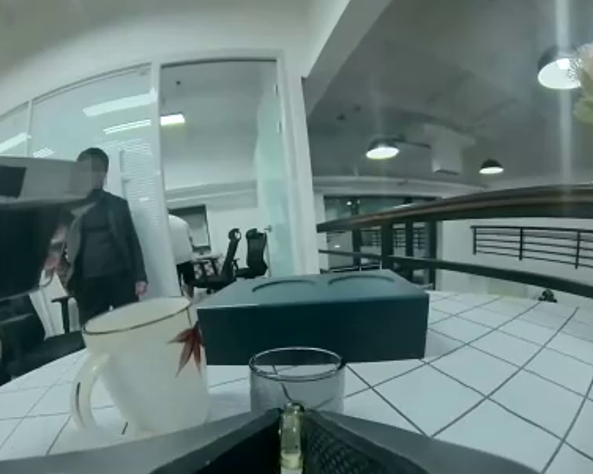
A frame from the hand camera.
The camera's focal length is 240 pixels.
Find the depth of the spot at x=137, y=107. Give it in meters. -> Maybe 1.50 m.
What's the camera depth reading for the spot at x=238, y=170 in meters? -> Its depth is about 4.41 m.
Straight-line distance, the spot at x=372, y=325 to the spot at x=179, y=191 in meters? -> roughly 4.56 m
how far past the spot at x=276, y=287 is the spot at x=188, y=137, depth-wise
Give it in meters. -> 3.88 m behind.
how far between the spot at x=276, y=287 and the spot at x=238, y=170
Give it in meters. -> I'd say 4.44 m.
In this picture, how far from the camera is the spot at x=372, y=325 in meters? -> Roughly 0.20 m.
how far is the spot at x=188, y=137 from the spot at x=355, y=153 in real life
Give it in meters. -> About 3.08 m apart.
